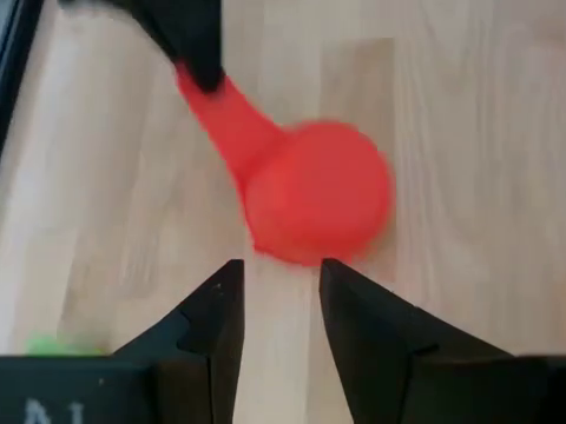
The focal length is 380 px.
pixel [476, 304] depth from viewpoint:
20.6 cm
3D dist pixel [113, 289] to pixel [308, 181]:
16.8 cm
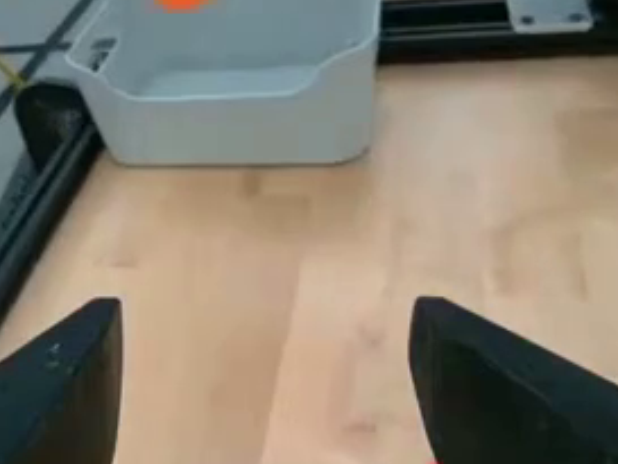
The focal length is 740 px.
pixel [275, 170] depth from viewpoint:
47.1 cm
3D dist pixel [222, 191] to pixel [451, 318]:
36.9 cm
